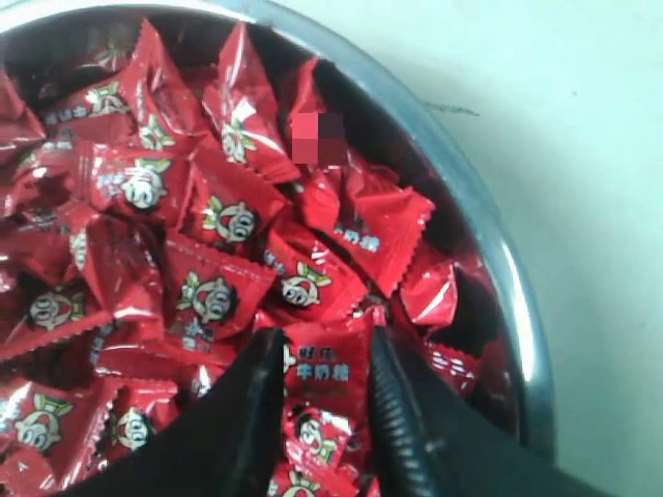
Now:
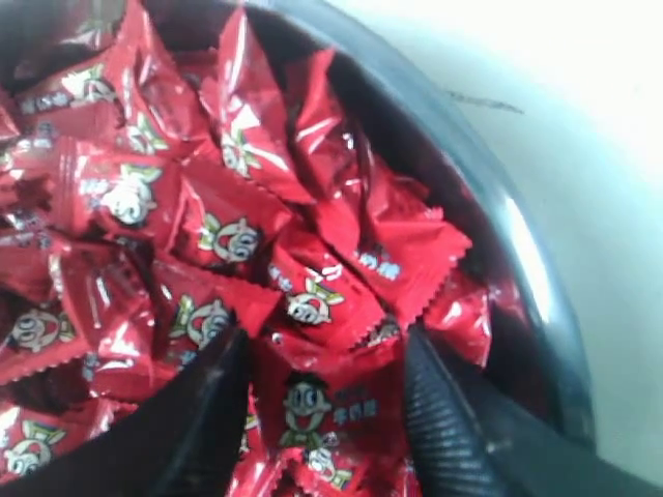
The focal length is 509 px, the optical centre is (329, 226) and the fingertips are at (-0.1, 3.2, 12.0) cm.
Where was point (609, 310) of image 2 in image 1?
[565, 286]
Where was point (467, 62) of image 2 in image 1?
[432, 77]
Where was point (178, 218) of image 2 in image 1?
[186, 203]
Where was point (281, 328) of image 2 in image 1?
[275, 308]
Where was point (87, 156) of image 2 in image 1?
[103, 157]
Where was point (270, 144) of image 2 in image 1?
[264, 128]
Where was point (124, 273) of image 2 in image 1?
[139, 247]
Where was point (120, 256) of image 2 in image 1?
[135, 233]
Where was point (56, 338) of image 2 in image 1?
[68, 318]
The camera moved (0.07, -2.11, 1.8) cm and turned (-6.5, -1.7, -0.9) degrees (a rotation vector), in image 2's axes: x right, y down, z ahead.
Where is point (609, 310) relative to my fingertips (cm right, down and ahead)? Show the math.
Same point in image 1: (565, 286)
Lens distortion: small
With the camera's turn undone = (565, 286) rotated by (6.5, 1.7, 0.9) degrees = (581, 232)
Shift in y = 232 - 310 = -78 px
Pixels from centre = 232 - 226 = 6 px
Depth = (focal length * move down - pixels from centre * move ahead) / shift = (509 * (-2.11) - 6 * 1.8) / (-78) = (-1073.99 - 10.8) / (-78) = -1084.79 / (-78) = 13.9 cm
Right of the camera = (x - centre x) * depth / focal length = (609 - 329) * 13.9 / 509 = 7.6 cm
Down from the camera = (y - centre y) * depth / focal length = (310 - 226) * 13.9 / 509 = 2.3 cm
Offset = (right, down, depth) - fingertips = (7.6, 2.3, 13.9) - (-0.1, 3.2, 12.0) = (7.7, -0.9, 1.9) cm
Is that point where the fingertips would close? no
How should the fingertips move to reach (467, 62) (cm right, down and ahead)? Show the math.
Same point in image 1: (432, 77)
Lens distortion: small
With the camera's turn undone = (432, 77) rotated by (6.5, 1.7, 0.9) degrees = (455, 12)
Shift in y = 12 - 62 = -50 px
Pixels from centre = 12 - 226 = -214 px
Depth = (focal length * move down - pixels from centre * move ahead) / shift = (509 * (-2.11) - (-214) * 1.8) / (-50) = (-1073.99 - (-385.2)) / (-50) = -688.79 / (-50) = 13.8 cm
Right of the camera = (x - centre x) * depth / focal length = (467 - 329) * 13.8 / 509 = 3.7 cm
Down from the camera = (y - centre y) * depth / focal length = (62 - 226) * 13.8 / 509 = -4.4 cm
Offset = (right, down, depth) - fingertips = (3.7, -4.4, 13.8) - (-0.1, 3.2, 12.0) = (3.8, -7.6, 1.8) cm
Is that point where the fingertips would close? no
